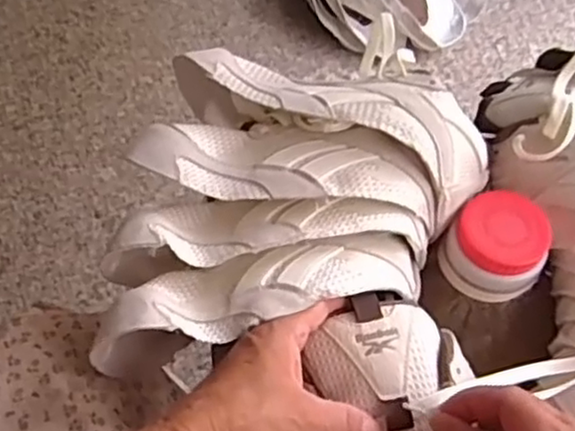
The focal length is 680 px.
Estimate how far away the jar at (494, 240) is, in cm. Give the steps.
Opposite edges: (437, 247), (551, 247)
Real span ≈ 7.6 cm
Span in the image = 551 - 437 = 114 px
Distance = focal length * real span / span in the image = 680 * 7.6 / 114 = 45.3 cm
